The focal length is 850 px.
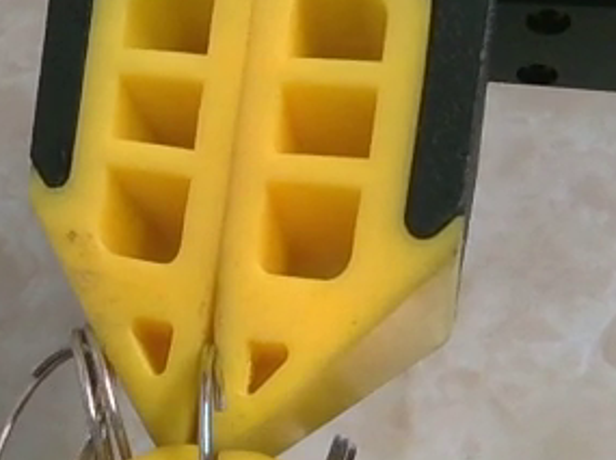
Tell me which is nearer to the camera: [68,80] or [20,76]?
[68,80]

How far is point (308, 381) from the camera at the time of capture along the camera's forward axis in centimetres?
9.2

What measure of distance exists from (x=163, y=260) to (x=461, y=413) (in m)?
0.259

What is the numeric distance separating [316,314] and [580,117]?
39.9 centimetres

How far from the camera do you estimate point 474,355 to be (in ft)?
1.192

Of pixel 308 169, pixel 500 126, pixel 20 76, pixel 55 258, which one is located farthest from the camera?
pixel 20 76

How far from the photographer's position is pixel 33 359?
14.72 inches

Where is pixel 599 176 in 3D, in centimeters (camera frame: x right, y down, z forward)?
(14.0, -2.7, 43.0)

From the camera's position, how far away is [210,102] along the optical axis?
0.311ft

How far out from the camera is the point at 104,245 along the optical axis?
9.6cm

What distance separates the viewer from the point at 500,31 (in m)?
0.139

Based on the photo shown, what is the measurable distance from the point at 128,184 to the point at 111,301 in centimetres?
1.4

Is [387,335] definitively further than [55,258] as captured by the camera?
No

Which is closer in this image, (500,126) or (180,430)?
(180,430)

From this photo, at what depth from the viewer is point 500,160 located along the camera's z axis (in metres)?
0.442

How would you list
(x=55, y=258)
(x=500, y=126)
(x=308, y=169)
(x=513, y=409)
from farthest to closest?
(x=500, y=126) → (x=55, y=258) → (x=513, y=409) → (x=308, y=169)

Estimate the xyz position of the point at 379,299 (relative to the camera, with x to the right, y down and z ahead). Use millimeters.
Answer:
(7, 7, 91)

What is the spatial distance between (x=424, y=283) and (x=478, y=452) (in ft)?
0.855

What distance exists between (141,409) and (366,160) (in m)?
0.038

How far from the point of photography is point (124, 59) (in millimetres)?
96

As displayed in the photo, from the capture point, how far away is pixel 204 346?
9.5cm

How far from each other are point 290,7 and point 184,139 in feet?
0.069

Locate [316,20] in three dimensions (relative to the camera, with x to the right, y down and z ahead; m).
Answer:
(0.001, -0.024, 0.098)
